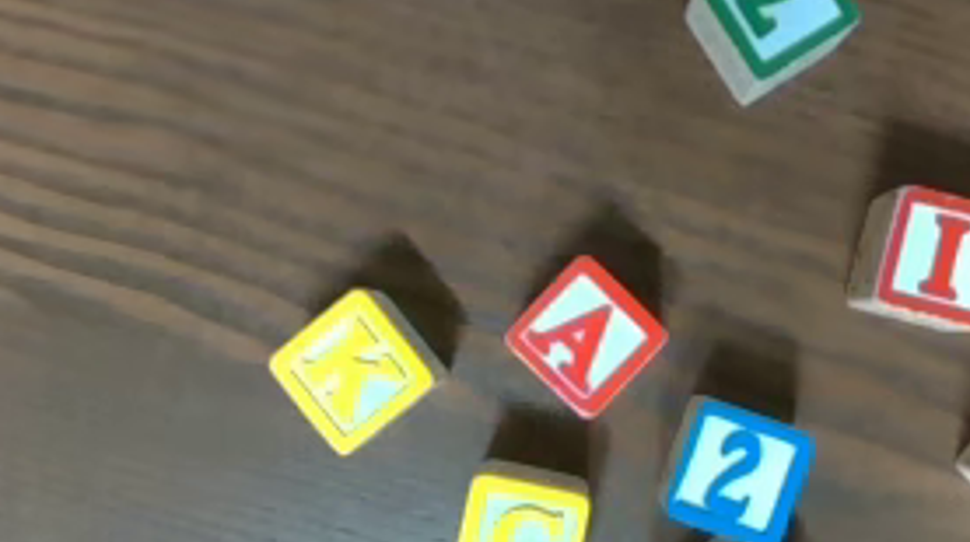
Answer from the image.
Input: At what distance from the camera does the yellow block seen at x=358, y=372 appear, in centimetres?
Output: 27.6
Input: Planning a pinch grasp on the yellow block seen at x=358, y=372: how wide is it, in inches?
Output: 1.3
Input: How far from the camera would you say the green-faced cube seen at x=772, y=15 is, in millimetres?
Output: 274
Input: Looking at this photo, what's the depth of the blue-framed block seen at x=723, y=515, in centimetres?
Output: 27.6
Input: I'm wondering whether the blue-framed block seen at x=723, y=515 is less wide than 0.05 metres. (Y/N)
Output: Y
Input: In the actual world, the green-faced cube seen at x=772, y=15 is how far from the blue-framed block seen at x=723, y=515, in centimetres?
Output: 12.1
